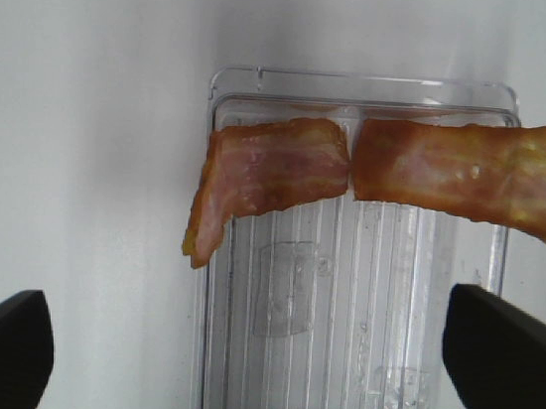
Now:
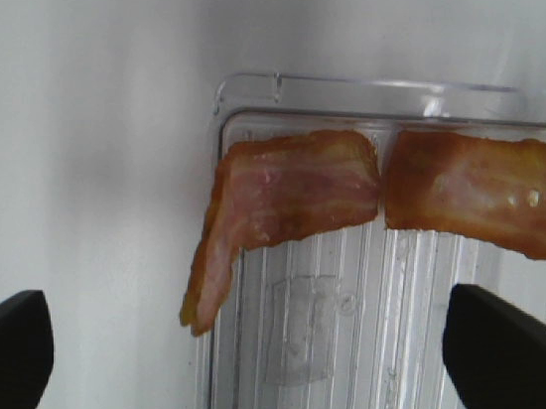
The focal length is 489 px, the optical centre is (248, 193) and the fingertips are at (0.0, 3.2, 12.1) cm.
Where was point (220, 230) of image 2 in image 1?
[214, 187]
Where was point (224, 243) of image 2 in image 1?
[217, 204]
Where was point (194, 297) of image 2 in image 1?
[193, 232]
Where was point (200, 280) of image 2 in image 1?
[197, 220]
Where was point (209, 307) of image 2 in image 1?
[205, 248]
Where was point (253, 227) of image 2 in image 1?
[242, 198]
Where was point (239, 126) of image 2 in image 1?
[231, 115]
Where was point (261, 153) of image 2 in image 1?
[249, 136]
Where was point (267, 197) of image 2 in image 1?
[254, 173]
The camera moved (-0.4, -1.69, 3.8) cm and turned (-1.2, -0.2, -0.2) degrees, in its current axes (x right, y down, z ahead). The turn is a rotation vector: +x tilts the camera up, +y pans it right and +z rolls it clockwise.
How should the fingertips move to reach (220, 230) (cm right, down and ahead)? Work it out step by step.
In image 1: (214, 187)
Lens distortion: small
Without the rotation = (214, 187) rotated by (1.2, 0.2, 0.2) degrees = (216, 177)
Shift in y = 177 − 230 = -53 px
Pixels from centre = 177 − 193 = -16 px
Depth = (focal length × move down − pixels from centre × move ahead) ÷ shift = (489 × (-1.69) − (-16) × 3.8) ÷ (-53) = (-826.41 − (-60.8)) ÷ (-53) = -765.61 ÷ (-53) = 14.4 cm
Right of the camera = (x − centre x) × depth ÷ focal length = (220 − 248) × 14.4 ÷ 489 = -0.8 cm
Down from the camera = (y − centre y) × depth ÷ focal length = (230 − 193) × 14.4 ÷ 489 = 1.1 cm
Offset = (right, down, depth) − fingertips = (-0.8, 1.1, 14.4) − (0.0, 3.2, 12.1) = (-0.8, -2.1, 2.3) cm
Would the fingertips close on that exact spot? no
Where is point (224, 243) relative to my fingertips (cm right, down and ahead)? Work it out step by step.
In image 1: (217, 204)
Lens distortion: small
Without the rotation = (217, 204) rotated by (1.2, 0.2, 0.2) degrees = (219, 194)
Shift in y = 194 − 243 = -49 px
Pixels from centre = 194 − 193 = 1 px
Depth = (focal length × move down − pixels from centre × move ahead) ÷ shift = (489 × (-1.69) − 1 × 3.8) ÷ (-49) = (-826.41 − 3.8) ÷ (-49) = -830.21 ÷ (-49) = 16.9 cm
Right of the camera = (x − centre x) × depth ÷ focal length = (224 − 248) × 16.9 ÷ 489 = -0.8 cm
Down from the camera = (y − centre y) × depth ÷ focal length = (243 − 193) × 16.9 ÷ 489 = 1.7 cm
Offset = (right, down, depth) − fingertips = (-0.8, 1.7, 16.9) − (0.0, 3.2, 12.1) = (-0.8, -1.5, 4.8) cm
Would the fingertips close on that exact spot? no
